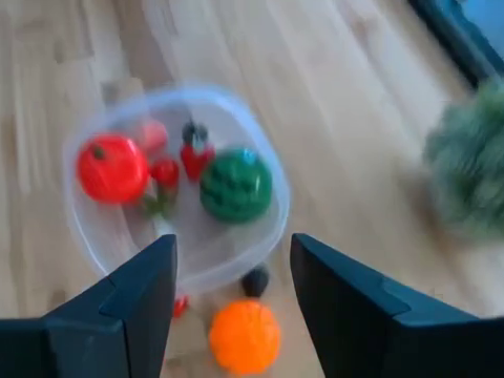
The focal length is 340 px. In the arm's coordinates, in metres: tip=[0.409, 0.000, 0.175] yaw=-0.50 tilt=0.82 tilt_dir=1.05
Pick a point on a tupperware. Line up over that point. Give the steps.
Tupperware: pixel (268, 247)
Spot straight below the gripper: (212, 315)
Gap right in the image ≈ 0.048 m
Gap up in the image ≈ 0.057 m
Image right, in the arm's axes = (cos(yaw), sin(yaw)) = (cos(-0.50), sin(-0.50)) = (0.878, -0.479)
Image up, in the arm's axes = (-sin(yaw), cos(yaw)) = (0.479, 0.878)
Move = gap right × image right + gap up × image up = 0.048 × (0.878, -0.479) + 0.057 × (0.479, 0.878) = (0.069, 0.027) m
Target = tip + move = (0.409, 0.000) + (0.069, 0.027) = (0.478, 0.027) m
Length of the move = √(0.069² + 0.027²) = 0.074 m
Lined up to begin with (within 0.02 m)? 0.074 ≥ 0.02, so no
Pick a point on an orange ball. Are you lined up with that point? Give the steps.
Orange ball: pixel (246, 335)
Spot straight below the gripper: (212, 315)
Gap right in the image ≈ 0.022 m
Gap up in the image ≈ -0.018 m
Image right, in the arm's axes = (cos(yaw), sin(yaw)) = (cos(-0.50), sin(-0.50)) = (0.878, -0.479)
Image up, in the arm's axes = (-sin(yaw), cos(yaw)) = (0.479, 0.878)
Move = gap right × image right + gap up × image up = 0.022 × (0.878, -0.479) + (-0.018) × (0.479, 0.878) = (0.011, -0.026) m
Target = tip + move = (0.409, 0.000) + (0.011, -0.026) = (0.420, -0.026) m
Length of the move = √(0.011² + (-0.026)²) = 0.028 m
Lined up (within 0.02 m)? 0.028 ≥ 0.02, so no
